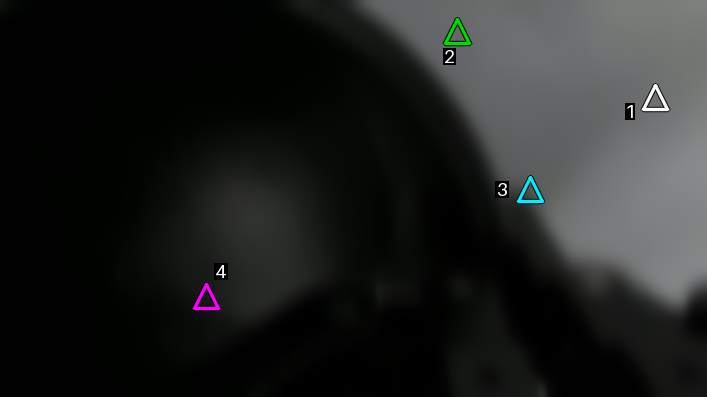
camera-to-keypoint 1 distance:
24.5cm
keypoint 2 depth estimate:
23.8cm
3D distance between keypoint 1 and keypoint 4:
14.2cm
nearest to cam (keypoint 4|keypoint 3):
Keypoint 4
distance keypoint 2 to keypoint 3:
6.0cm
